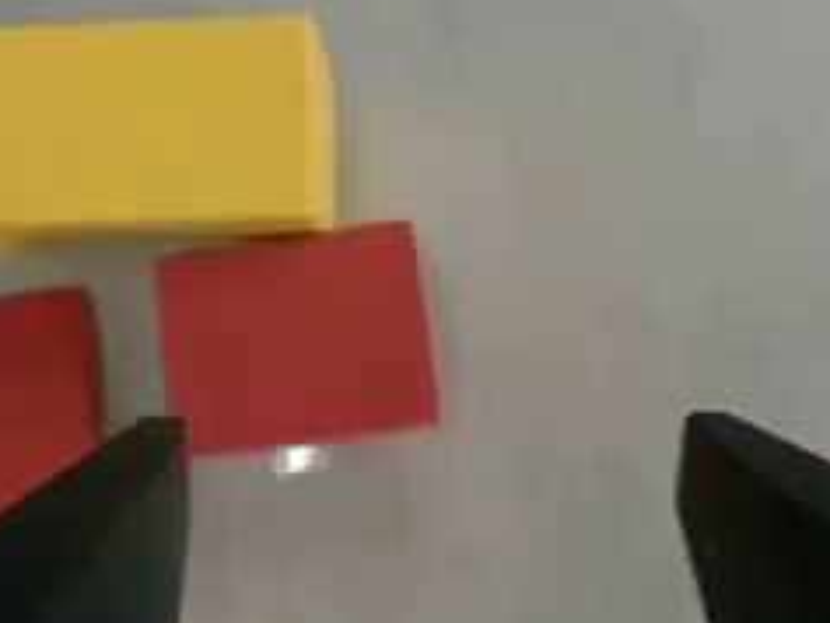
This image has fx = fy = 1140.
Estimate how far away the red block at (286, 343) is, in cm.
17.4
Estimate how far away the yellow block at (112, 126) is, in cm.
16.8
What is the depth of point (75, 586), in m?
0.072
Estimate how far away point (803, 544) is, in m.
0.083
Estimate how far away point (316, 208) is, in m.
0.167
